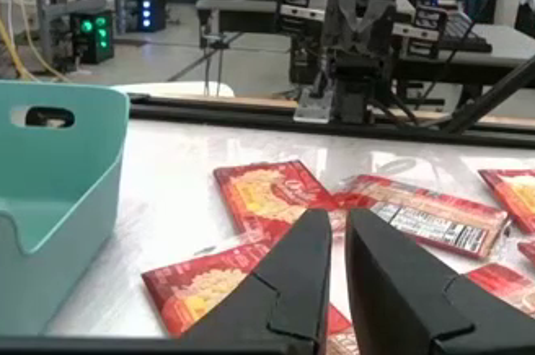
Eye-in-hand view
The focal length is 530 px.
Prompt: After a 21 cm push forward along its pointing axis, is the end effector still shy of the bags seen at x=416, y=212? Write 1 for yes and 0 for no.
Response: 1

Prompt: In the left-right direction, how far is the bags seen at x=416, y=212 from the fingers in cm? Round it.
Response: 11 cm right to line up with the bags seen at x=416, y=212.

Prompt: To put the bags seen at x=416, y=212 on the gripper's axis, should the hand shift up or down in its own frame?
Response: For pointing at the bags seen at x=416, y=212, the required vertical shift in the tool frame is down.

